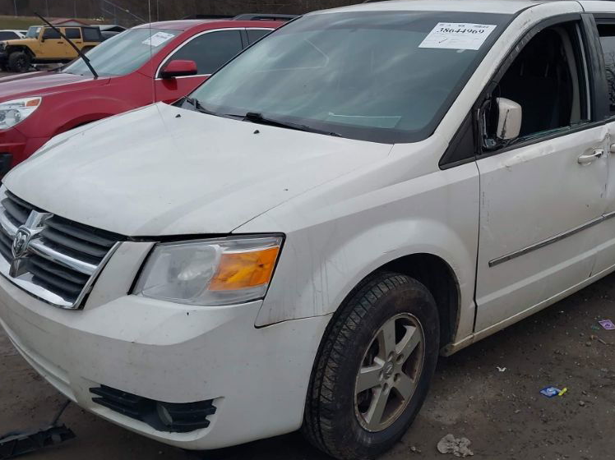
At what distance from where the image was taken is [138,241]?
2.32 meters

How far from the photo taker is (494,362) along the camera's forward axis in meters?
3.69

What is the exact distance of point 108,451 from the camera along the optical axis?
9.72 ft

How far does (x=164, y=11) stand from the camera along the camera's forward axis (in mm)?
18351

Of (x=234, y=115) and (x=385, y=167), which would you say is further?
(x=234, y=115)

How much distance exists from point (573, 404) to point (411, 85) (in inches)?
69.1

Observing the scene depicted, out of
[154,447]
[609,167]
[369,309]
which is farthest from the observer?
[609,167]

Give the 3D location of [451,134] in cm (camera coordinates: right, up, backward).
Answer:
(61, 41, -282)

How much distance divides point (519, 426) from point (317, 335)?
50.8 inches

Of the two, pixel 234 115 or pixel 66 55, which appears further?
pixel 66 55

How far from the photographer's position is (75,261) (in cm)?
245

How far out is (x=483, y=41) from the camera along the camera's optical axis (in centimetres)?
309

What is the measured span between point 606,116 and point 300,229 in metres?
2.20

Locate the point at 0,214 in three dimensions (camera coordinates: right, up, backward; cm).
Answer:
(-133, 7, -305)

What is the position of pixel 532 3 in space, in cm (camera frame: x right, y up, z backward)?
(116, 117, -337)

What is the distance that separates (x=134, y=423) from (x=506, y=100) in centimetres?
197

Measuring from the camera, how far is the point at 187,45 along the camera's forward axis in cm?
674

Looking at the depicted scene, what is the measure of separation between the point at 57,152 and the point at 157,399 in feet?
4.64

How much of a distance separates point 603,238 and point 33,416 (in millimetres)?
3096

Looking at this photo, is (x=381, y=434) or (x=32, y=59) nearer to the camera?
(x=381, y=434)

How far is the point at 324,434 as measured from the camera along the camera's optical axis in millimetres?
2578

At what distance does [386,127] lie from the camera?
114 inches

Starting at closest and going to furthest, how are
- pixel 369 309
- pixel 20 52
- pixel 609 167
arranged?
pixel 369 309 < pixel 609 167 < pixel 20 52
